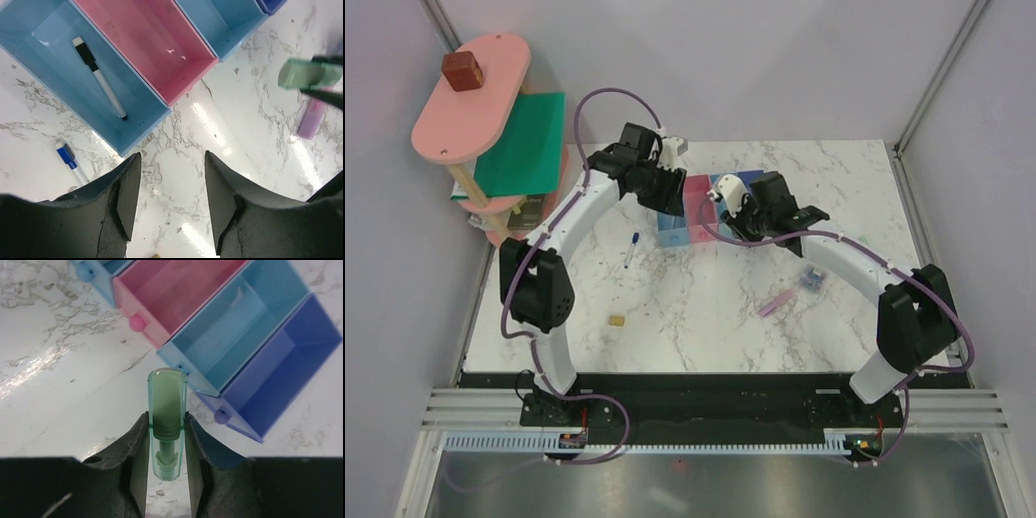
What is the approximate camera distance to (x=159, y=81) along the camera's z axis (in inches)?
11.33

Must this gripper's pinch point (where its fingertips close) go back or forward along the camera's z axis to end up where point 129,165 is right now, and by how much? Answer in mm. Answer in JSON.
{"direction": "back", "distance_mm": 36}

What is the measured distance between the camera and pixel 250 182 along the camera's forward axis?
92 mm

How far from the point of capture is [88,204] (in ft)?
0.202

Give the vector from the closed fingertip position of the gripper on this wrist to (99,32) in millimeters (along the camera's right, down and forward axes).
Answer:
(-69, -109, 46)

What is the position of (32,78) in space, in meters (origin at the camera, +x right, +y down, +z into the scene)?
(-0.173, -0.063, 0.253)

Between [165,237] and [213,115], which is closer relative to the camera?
[213,115]

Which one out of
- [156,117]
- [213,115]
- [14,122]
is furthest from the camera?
[213,115]

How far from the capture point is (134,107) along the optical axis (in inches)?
11.28

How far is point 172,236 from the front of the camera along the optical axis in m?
0.353

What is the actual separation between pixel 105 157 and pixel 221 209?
0.764ft

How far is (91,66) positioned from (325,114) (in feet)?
1.302

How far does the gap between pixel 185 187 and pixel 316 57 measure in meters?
0.246

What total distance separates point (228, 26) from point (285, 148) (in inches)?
9.01

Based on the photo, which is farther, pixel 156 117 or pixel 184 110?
pixel 184 110

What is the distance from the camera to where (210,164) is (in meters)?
0.121

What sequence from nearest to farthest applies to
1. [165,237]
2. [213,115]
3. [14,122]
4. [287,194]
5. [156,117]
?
[156,117], [14,122], [213,115], [165,237], [287,194]

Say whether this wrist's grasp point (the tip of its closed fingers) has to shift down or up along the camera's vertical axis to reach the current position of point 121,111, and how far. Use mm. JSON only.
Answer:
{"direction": "up", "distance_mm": 43}

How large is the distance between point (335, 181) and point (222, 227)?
1.484 ft

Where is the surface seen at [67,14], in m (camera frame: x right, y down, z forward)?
(-0.126, -0.134, 0.244)

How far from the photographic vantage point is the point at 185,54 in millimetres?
286

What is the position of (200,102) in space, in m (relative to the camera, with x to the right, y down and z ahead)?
(0.038, -0.041, 0.313)

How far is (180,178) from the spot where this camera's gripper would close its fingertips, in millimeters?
193

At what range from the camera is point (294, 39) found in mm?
329

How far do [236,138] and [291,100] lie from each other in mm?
116

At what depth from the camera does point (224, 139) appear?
337 millimetres

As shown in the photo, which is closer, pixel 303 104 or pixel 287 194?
pixel 303 104
